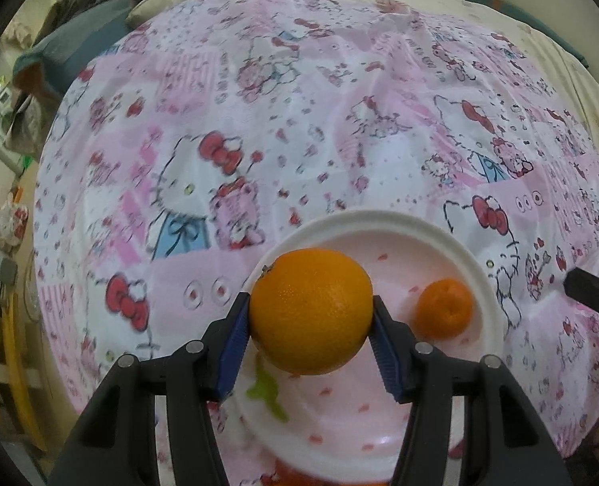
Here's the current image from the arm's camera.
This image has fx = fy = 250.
Which one is closer to the lens, the spot at pixel (453, 323) or the spot at pixel (221, 128), in this image?

spot at pixel (453, 323)

Please compute the straight-line distance between the spot at pixel (453, 323) and the spot at pixel (333, 137). Report lengths in inches. Leave out the unit.

7.4

How far is the spot at pixel (237, 265) from where the picture was taken (inches)? Leave out the unit.

7.0

What's the distance from my viewpoint to the spot at pixel (333, 137) (inches)? Leave out the unit.

8.5

Is the spot at pixel (354, 147) less than 3 inches away from where the picture was taken?

No

Does the gap between the lens and the spot at pixel (405, 123) exceed 4 inches?

Yes

Measure the spot at pixel (405, 123) to the spot at pixel (481, 176), straight line. Report lengths in inches. Leave out the unit.

4.0

